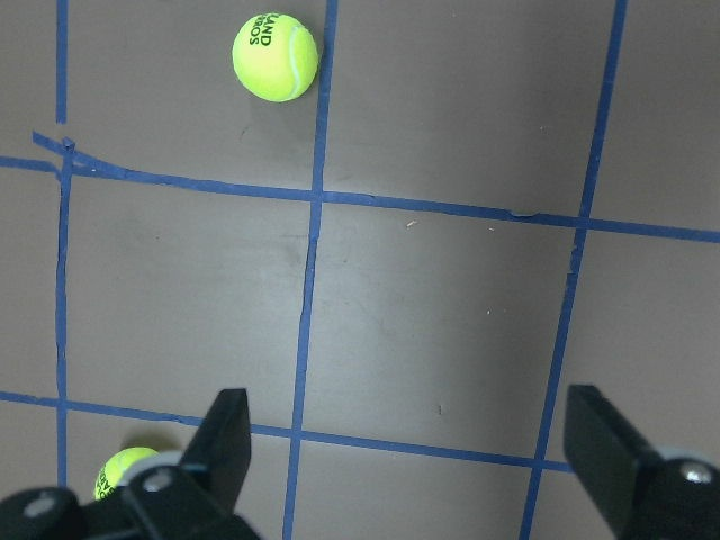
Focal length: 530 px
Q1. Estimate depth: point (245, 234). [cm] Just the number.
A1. 48.8

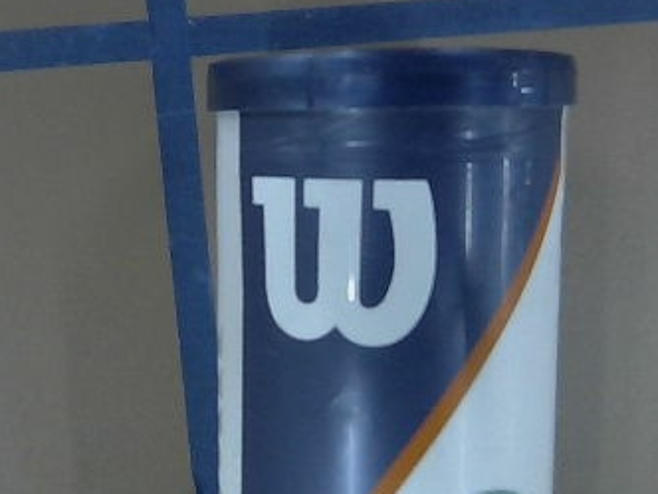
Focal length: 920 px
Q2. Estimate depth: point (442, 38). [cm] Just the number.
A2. 23.7

